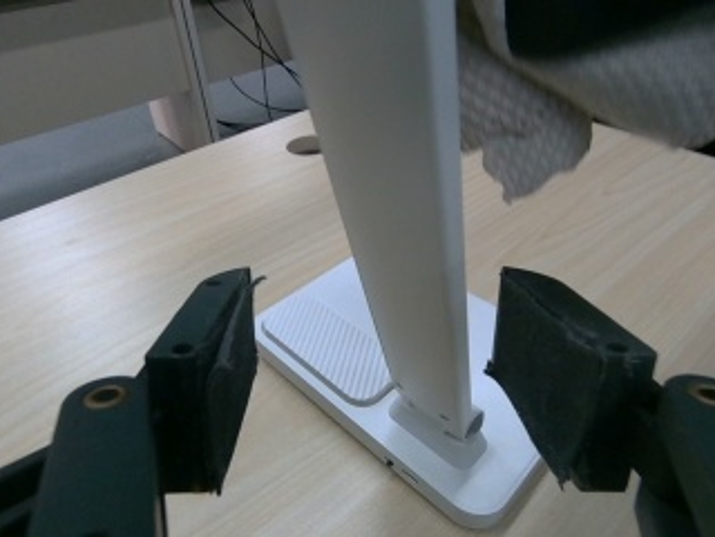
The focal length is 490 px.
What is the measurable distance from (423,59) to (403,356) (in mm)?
118

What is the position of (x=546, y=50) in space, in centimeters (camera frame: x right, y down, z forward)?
(3.4, -3.9, 8.8)

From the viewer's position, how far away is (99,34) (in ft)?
4.461

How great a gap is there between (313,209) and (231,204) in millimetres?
78

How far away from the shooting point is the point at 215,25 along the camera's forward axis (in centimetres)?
155.2

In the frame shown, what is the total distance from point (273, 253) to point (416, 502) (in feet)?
0.705

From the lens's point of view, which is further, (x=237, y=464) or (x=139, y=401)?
(x=237, y=464)

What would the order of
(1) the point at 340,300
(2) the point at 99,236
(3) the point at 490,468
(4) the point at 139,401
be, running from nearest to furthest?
(4) the point at 139,401 → (3) the point at 490,468 → (1) the point at 340,300 → (2) the point at 99,236

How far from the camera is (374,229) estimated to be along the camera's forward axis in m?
0.134

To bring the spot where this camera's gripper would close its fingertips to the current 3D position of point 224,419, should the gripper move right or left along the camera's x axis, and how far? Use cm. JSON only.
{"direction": "left", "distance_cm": 2.7}

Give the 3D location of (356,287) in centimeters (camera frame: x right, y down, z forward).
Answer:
(-0.1, 1.2, 31.8)

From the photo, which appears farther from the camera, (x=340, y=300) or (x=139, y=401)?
(x=340, y=300)

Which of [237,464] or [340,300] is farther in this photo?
[340,300]

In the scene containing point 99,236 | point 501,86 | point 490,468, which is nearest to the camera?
point 501,86

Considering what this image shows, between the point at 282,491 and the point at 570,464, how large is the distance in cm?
18.5

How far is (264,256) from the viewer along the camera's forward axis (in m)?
0.375

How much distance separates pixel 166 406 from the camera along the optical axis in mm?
70

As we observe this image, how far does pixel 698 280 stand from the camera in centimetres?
33.7

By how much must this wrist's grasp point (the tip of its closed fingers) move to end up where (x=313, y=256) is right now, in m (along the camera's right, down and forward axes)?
(-0.038, -0.017, 0.259)

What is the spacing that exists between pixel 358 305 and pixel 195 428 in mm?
233

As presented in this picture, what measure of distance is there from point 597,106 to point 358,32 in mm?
46

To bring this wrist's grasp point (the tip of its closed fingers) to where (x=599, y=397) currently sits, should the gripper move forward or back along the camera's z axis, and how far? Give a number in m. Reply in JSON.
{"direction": "back", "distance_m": 0.042}

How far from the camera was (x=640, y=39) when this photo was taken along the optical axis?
0.086m

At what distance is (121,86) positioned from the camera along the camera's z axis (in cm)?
147.2

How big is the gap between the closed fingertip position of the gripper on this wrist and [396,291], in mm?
37

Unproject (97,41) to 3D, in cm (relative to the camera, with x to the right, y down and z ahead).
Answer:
(-75.6, -65.9, 136.5)

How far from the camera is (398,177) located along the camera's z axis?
0.371ft
